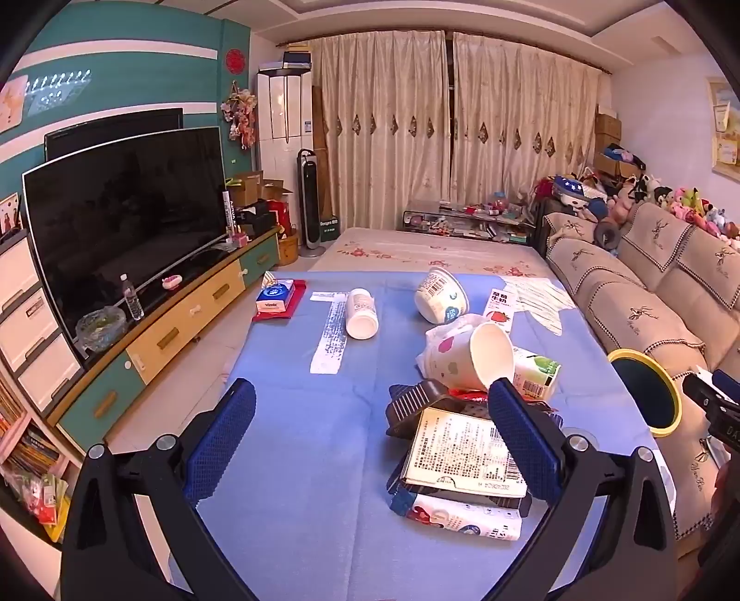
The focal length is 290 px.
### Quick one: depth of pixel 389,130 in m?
2.4

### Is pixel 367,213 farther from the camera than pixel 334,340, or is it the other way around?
pixel 367,213

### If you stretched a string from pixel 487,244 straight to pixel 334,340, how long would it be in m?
2.2

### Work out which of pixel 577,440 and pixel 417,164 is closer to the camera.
pixel 577,440

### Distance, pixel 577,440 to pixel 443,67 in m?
3.1

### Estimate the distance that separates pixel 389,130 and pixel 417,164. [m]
0.4

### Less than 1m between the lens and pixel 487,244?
no

